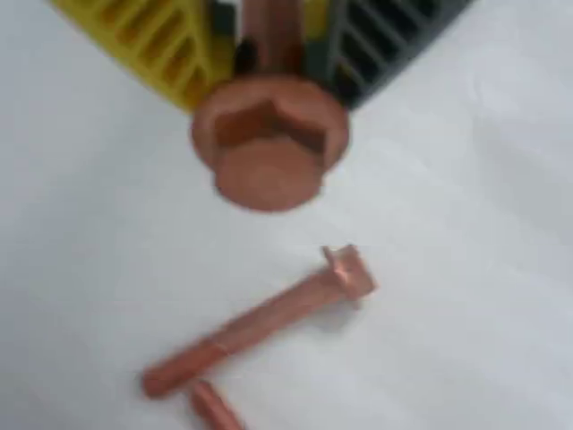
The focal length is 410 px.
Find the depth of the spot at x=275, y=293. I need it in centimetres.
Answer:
27.0 centimetres.
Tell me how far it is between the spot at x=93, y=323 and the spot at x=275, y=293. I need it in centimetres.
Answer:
12.0 centimetres.
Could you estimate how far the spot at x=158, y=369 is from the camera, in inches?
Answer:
10.5 inches.
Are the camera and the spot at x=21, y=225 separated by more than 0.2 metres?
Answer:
Yes.
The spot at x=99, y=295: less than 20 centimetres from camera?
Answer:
No.
